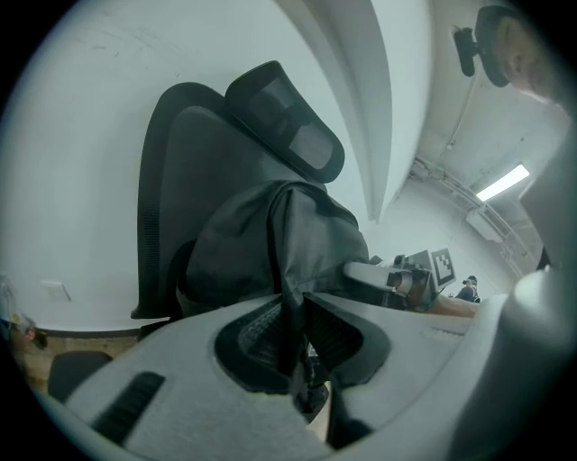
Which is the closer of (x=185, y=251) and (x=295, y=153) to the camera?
(x=185, y=251)

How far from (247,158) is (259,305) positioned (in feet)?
1.01

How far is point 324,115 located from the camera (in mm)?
435

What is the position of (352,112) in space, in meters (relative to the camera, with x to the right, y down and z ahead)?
(0.305, -0.579, 0.516)

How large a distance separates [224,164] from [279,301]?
28.3 centimetres

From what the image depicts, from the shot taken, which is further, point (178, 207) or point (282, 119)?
point (282, 119)

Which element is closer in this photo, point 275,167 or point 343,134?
point 275,167

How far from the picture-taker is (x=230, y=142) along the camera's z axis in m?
0.25

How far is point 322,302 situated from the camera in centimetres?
9.1

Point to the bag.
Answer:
[270, 242]

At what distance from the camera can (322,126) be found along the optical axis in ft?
1.19

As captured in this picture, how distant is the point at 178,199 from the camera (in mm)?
212

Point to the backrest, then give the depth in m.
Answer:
[176, 179], 0.199 m

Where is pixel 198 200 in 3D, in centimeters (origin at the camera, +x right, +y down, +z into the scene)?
(-18.5, -5.9, 24.2)

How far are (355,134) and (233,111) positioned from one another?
2.356ft

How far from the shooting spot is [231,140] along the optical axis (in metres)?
0.24

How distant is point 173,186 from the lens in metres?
0.20

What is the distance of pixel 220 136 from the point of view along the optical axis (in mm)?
226

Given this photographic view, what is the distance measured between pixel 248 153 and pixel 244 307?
0.31m
